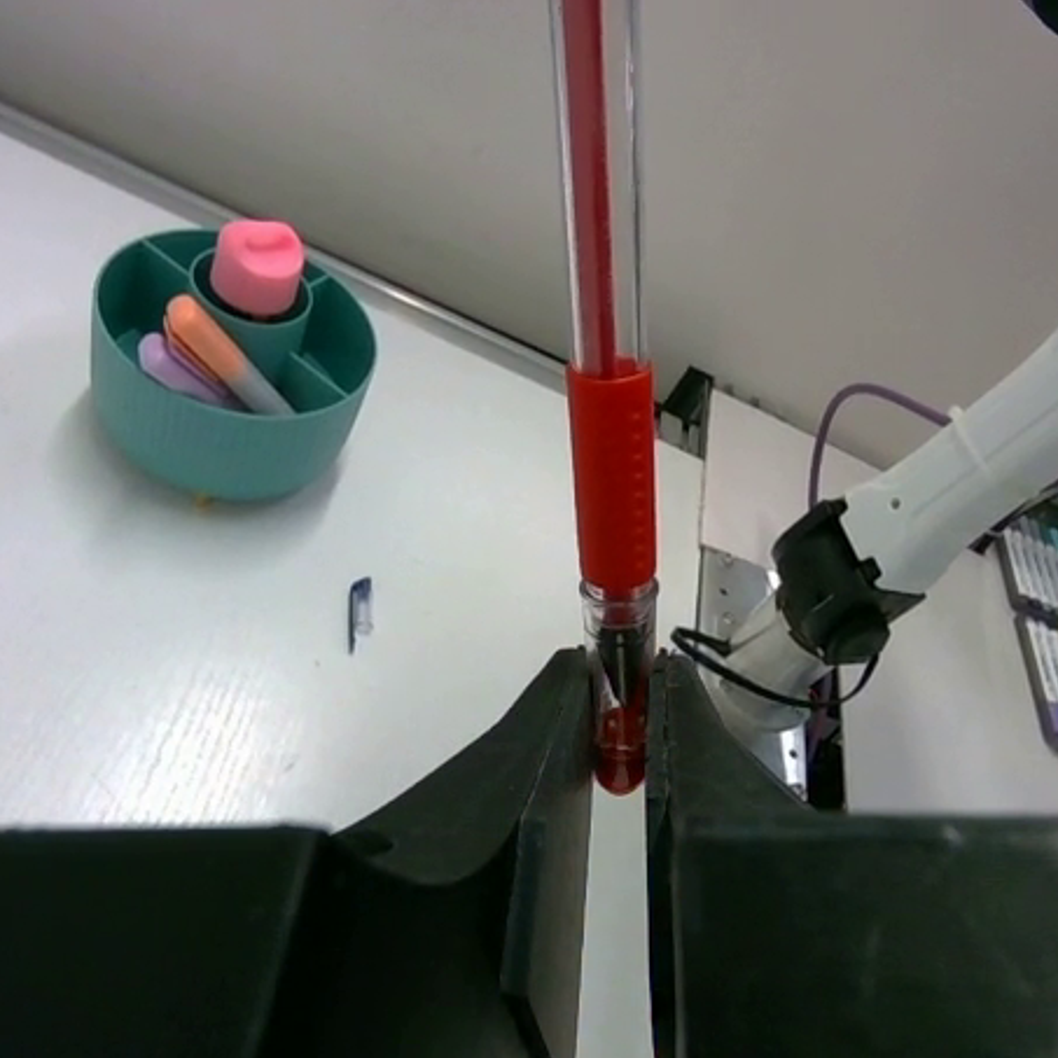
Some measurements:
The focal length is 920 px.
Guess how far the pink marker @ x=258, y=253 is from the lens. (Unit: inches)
Roughly 18.3 inches
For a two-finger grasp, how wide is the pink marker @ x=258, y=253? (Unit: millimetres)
Roughly 43 millimetres
